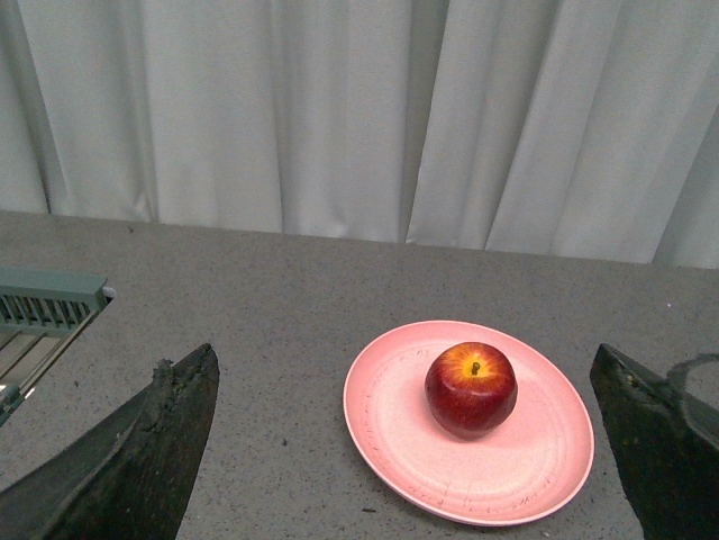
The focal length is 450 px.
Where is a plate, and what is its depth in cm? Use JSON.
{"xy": [393, 417], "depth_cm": 42.6}
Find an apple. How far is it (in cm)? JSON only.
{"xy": [471, 388], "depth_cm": 37.4}
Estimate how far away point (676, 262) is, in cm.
72.4
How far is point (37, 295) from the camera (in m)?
0.58
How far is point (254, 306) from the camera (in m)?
0.57
